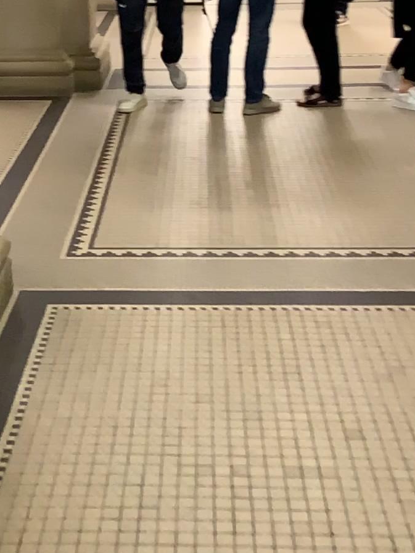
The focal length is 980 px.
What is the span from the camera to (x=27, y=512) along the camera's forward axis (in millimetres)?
2362

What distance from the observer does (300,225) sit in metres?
4.14

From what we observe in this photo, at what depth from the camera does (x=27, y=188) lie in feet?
14.7

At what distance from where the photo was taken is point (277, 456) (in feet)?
8.51

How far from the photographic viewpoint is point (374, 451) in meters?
2.62

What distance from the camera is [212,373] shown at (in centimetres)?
300

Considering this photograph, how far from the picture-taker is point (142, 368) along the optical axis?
119 inches

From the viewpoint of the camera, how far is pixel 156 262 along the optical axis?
149 inches

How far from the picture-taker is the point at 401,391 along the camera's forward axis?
9.54 ft
